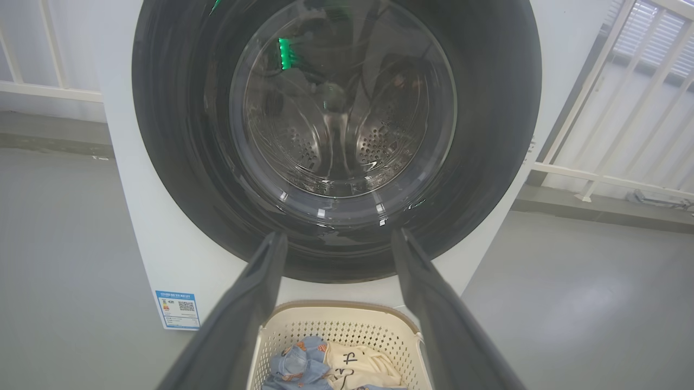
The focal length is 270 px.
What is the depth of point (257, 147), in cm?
36.7
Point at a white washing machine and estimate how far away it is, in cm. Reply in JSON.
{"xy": [163, 239], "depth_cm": 40.4}
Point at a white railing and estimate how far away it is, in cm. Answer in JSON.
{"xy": [612, 109], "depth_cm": 119.1}
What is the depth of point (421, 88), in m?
0.34
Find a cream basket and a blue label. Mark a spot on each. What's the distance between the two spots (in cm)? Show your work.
Cream basket: at (336, 317), depth ≈ 51.4 cm
Blue label: at (178, 310), depth ≈ 49.0 cm
Gap in the image plane ≈ 29.4 cm
Depth gap = 51.4 - 49.0 = 2.4 cm
Distance = √(gap in the image plane² + depth gap²) = √(29.4² + 2.4²) = 29.5 cm
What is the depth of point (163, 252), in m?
0.42
